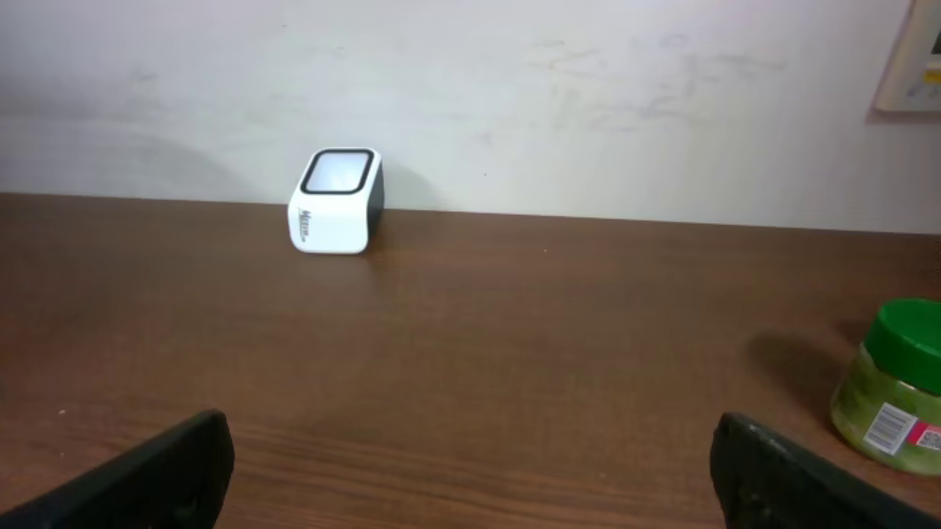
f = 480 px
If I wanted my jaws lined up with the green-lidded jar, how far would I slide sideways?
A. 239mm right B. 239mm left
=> A. 239mm right
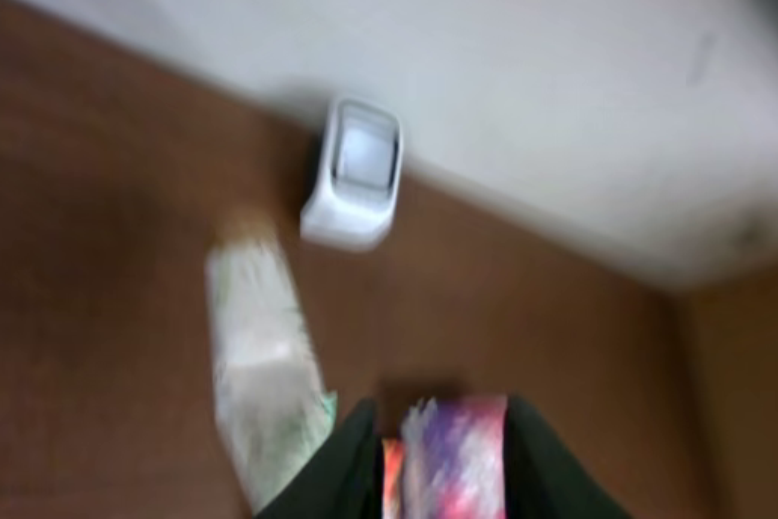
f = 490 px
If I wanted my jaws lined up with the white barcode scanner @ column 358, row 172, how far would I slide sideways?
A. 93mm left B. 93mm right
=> A. 93mm left
